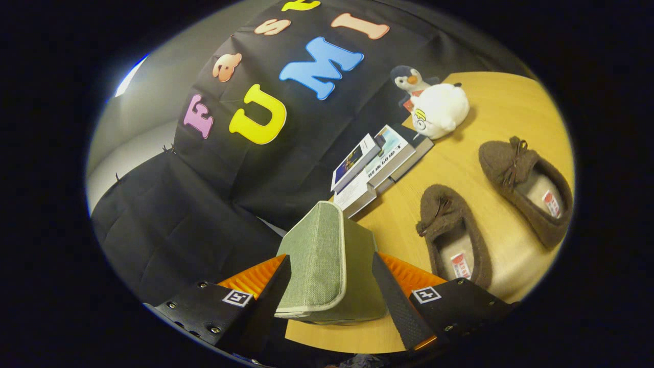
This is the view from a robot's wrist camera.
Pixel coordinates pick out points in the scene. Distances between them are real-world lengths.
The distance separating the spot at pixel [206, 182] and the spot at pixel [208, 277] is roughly 77.4 cm.
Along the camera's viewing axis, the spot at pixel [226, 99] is 69.8 cm out.
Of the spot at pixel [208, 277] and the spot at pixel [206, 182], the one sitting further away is the spot at pixel [206, 182].
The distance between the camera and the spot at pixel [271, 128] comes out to 80.3 cm.
